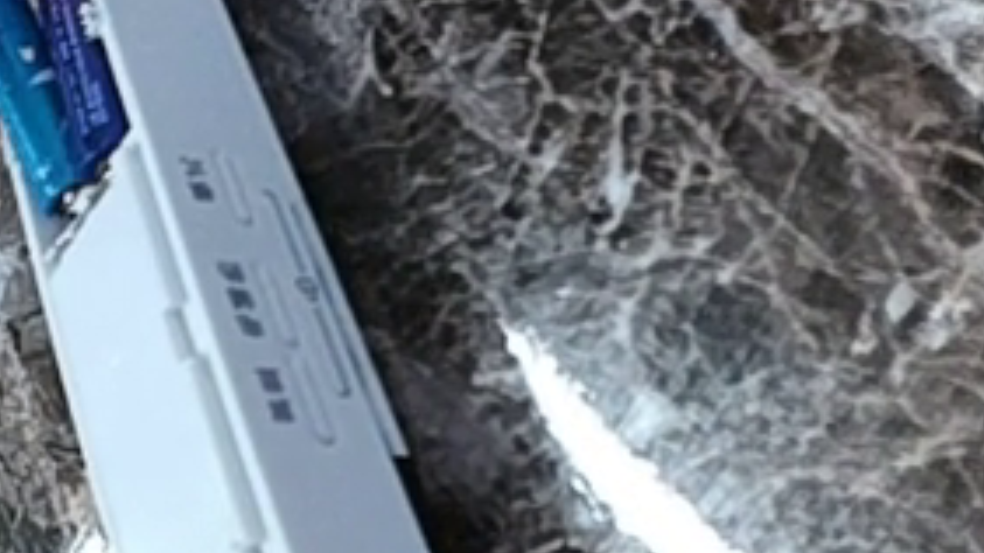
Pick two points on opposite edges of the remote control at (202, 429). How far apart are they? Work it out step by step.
Real size ≈ 3.2 cm
Edges: (89, 471), (371, 367)
Size in pixels = √((371 - 89)² + (471 - 367)²) = 301 px
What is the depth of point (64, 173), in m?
0.136
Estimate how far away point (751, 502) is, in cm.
9.6
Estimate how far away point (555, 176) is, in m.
0.113
